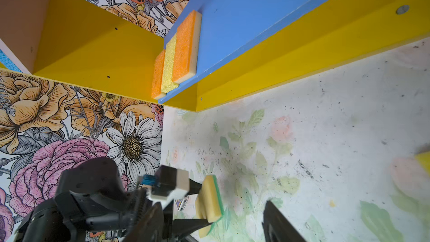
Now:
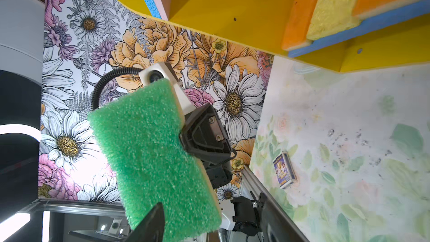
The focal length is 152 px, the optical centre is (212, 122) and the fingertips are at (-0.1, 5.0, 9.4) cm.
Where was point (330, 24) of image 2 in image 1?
[167, 85]
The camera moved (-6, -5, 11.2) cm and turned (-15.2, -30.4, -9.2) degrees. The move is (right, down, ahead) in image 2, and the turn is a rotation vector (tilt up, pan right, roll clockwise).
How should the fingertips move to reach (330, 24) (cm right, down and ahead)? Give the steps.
Match in image 1: (167, 85)
Lens distortion: small
Without the rotation = (167, 85) rotated by (15.2, 30.4, 9.2) degrees = (260, 37)
Shift in x = 260 - 330 = -70 px
Pixels from centre = 260 - 212 = 48 px
Depth = (focal length × move right - pixels from centre × move ahead) / shift = (152 × (-6) - 48 × 11.2) / (-70) = (-912 - 537.6) / (-70) = -1449.6 / (-70) = 20.7 cm
Right of the camera ≈ 16.0 cm
Down from the camera ≈ -12.6 cm
From the fingertips = (right, down, depth) - fingertips = (16.0, -12.6, 20.7) - (-0.1, 5.0, 9.4) = (16.1, -17.6, 11.3) cm
Between the fingers? no
